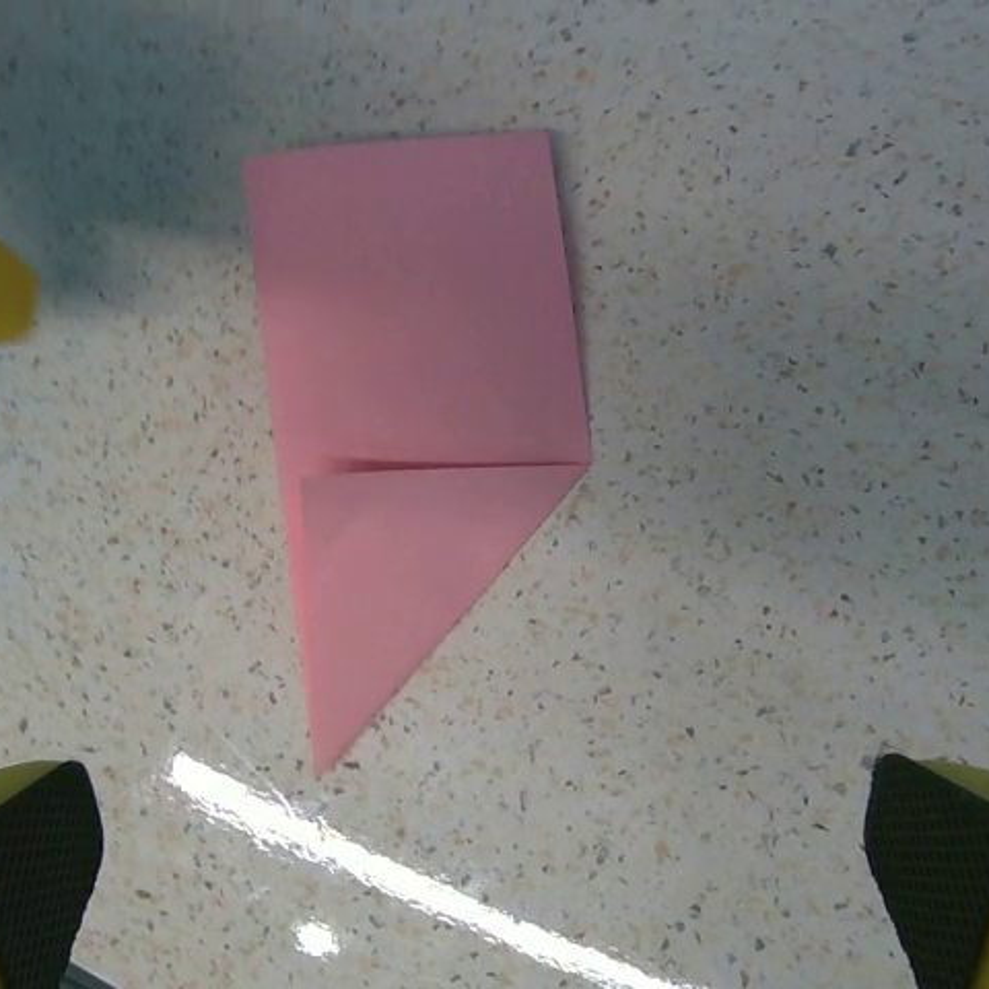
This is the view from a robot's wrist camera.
The paper at pixel <413, 382>: still ahead of the fingertips after they advance 9cm in the direction they face?
1. No
2. Yes
2
Looking at the gripper, is the paper at pixel <413, 382> off to its left or its right?
1. left
2. right
1
